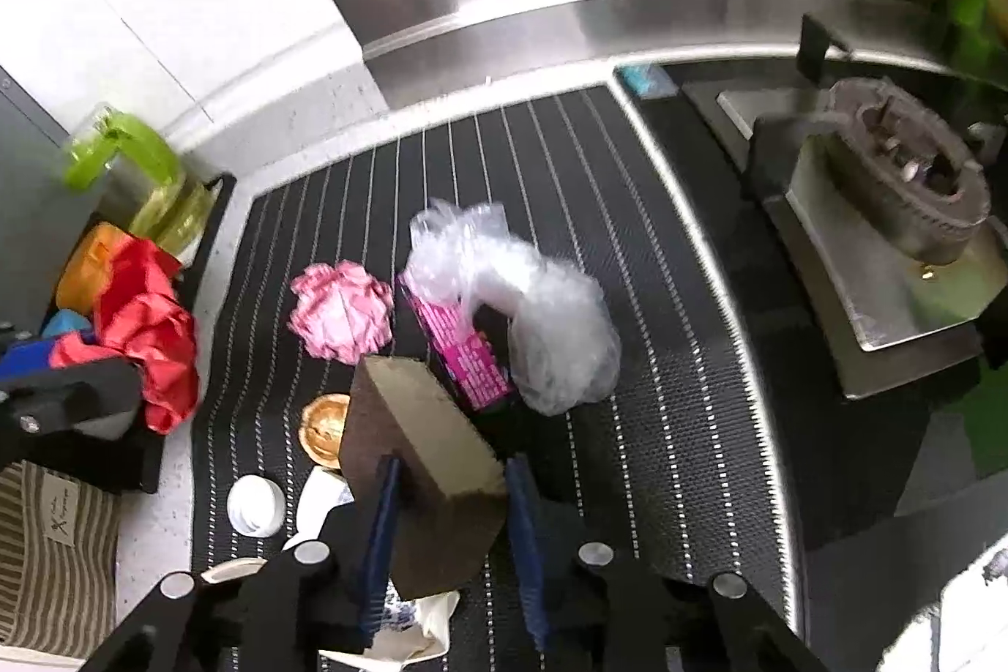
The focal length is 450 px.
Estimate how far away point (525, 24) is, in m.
0.262
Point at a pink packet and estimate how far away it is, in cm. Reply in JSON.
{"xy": [460, 353], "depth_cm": 18.0}
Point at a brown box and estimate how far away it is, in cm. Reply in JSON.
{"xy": [427, 426], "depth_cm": 13.0}
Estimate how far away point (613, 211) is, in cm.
21.9
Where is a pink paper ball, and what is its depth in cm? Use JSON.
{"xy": [343, 313], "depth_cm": 20.4}
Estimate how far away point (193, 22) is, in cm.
23.5
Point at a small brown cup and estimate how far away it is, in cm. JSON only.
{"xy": [326, 430], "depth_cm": 20.3}
